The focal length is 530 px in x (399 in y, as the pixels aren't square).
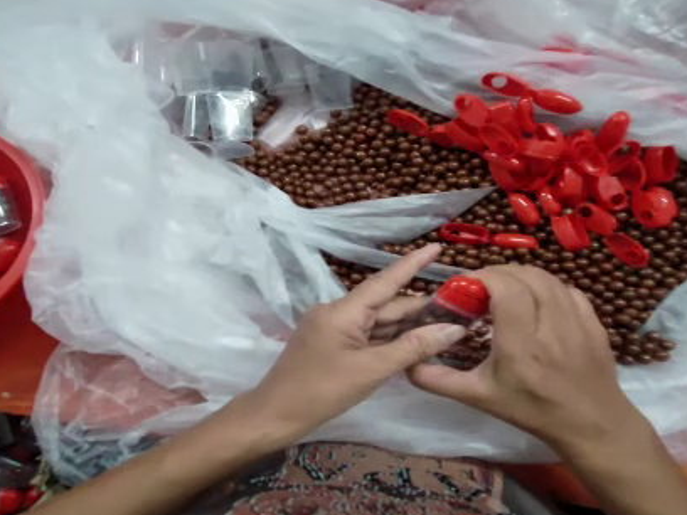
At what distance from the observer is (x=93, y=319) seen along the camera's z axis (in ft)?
1.14

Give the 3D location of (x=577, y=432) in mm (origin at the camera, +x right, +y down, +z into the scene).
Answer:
(124, 123, 279)

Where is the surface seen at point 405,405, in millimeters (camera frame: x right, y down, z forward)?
(40, 130, 345)

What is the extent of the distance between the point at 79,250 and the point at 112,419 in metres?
0.17

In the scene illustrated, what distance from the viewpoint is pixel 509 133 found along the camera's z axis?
16.07 inches

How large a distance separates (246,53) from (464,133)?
0.719 ft

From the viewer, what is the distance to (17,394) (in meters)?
0.42

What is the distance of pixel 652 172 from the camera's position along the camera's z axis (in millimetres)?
414

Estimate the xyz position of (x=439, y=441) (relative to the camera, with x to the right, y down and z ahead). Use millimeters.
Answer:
(60, 151, 324)

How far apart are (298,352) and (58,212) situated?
0.638ft

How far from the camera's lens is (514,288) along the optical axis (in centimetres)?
28.4

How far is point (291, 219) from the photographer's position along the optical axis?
405mm

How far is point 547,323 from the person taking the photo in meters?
0.28

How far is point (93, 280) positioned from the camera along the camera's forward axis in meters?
0.33

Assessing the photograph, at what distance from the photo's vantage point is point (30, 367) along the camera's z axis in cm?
42.1
